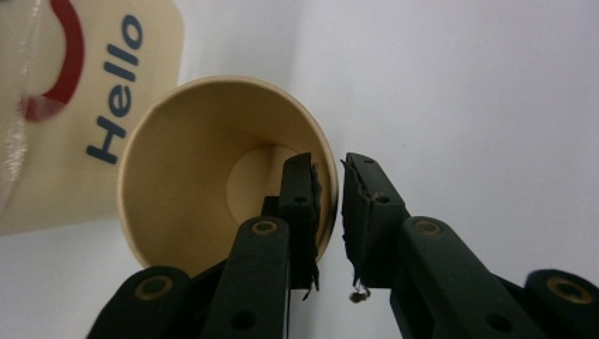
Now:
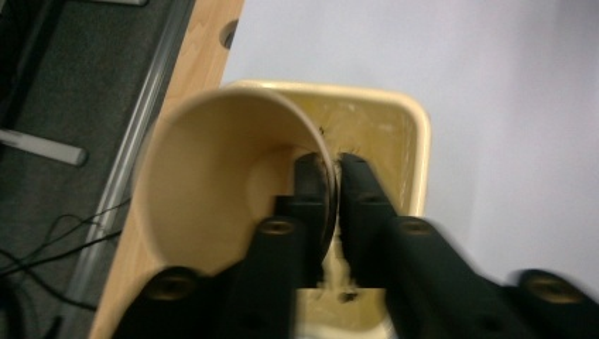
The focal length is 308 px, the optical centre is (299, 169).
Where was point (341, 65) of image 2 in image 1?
out of view
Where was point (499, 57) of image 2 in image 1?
out of view
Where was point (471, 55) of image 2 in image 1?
out of view
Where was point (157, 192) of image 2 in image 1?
moved
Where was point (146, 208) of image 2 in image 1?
moved
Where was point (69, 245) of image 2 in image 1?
out of view
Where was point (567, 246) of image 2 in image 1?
[426, 113]
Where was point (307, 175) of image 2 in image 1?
on the gripper
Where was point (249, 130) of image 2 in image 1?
moved
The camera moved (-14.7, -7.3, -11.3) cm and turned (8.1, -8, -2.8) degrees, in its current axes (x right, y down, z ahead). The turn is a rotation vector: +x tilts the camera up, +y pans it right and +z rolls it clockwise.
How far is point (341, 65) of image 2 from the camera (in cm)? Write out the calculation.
Same point in image 1: out of view, so can't triangulate
Estimated depth: about 37.0 cm
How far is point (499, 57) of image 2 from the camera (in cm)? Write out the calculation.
Same point in image 1: out of view, so can't triangulate
Estimated depth: about 32.7 cm
